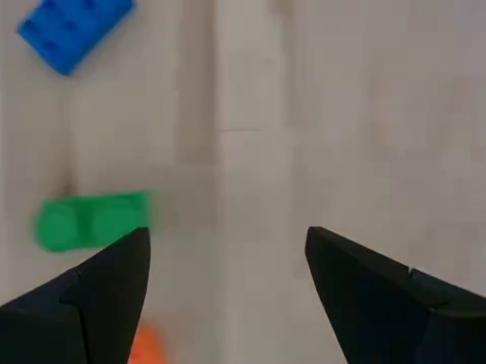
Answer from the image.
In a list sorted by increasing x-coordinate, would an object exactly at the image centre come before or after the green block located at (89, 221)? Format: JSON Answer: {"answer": "after"}
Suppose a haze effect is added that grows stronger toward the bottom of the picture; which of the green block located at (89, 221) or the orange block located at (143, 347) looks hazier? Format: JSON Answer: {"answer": "the orange block"}
